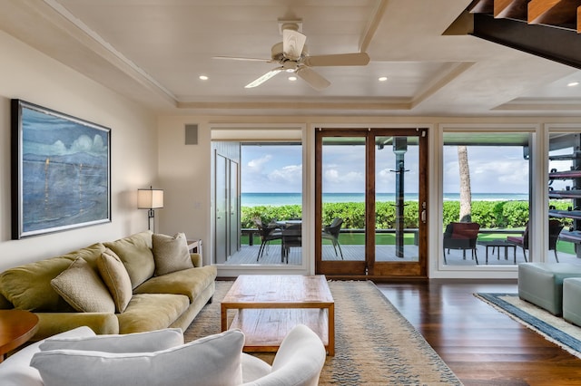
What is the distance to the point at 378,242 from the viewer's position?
5340 mm

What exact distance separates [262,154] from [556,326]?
5.57m

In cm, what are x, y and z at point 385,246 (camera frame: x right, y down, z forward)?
(150, 85, 536)

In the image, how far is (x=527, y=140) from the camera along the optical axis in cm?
528

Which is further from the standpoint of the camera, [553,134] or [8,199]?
[553,134]

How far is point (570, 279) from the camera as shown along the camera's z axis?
3.47 metres

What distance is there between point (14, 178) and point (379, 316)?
3.44 metres

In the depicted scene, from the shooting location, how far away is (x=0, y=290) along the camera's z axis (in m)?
2.14

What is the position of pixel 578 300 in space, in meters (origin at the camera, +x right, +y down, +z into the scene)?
(2.83, 1.05, 3.32)

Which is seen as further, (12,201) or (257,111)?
(257,111)

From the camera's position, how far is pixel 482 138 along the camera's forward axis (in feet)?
17.4

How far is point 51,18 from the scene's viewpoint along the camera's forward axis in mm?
2273

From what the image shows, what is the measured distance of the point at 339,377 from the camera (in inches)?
95.5

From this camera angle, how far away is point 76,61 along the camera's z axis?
2.96 m

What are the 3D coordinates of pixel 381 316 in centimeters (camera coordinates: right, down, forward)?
(96, 130, 357)

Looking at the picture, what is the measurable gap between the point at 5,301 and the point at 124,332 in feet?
2.48

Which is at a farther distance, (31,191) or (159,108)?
(159,108)

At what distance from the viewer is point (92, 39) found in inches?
108

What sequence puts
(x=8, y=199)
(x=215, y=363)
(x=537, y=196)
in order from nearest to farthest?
(x=215, y=363) → (x=8, y=199) → (x=537, y=196)

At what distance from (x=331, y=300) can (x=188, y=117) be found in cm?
367

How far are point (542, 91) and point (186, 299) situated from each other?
4.90 m

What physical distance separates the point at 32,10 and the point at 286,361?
2.55 m

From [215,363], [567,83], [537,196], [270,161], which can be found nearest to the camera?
[215,363]
